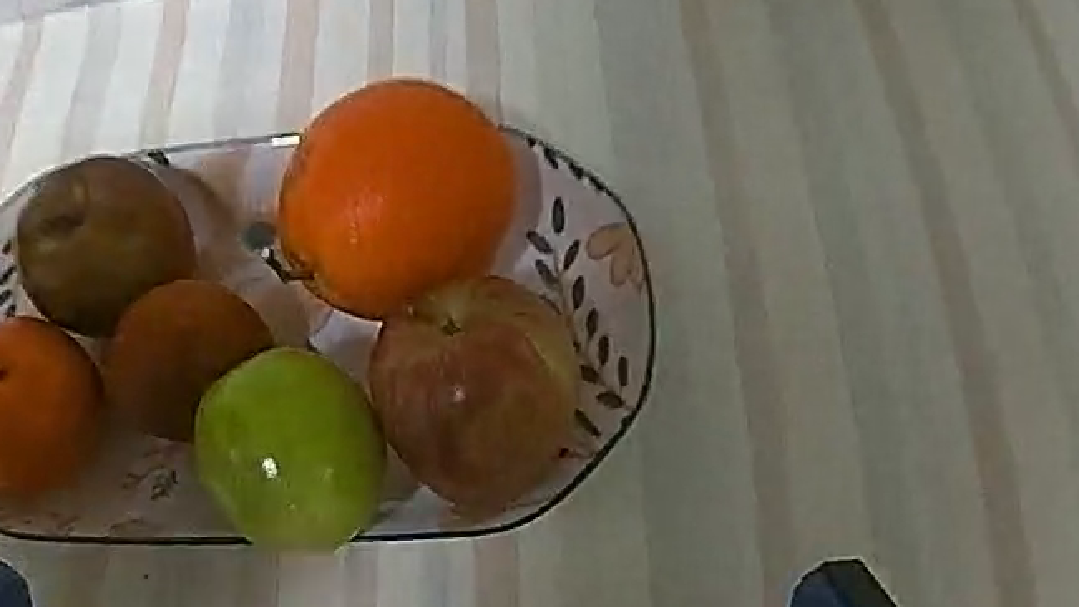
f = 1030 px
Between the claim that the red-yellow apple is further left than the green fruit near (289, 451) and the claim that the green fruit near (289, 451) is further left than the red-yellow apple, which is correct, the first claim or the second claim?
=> the second claim
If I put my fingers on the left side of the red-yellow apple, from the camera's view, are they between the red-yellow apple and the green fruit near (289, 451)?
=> yes
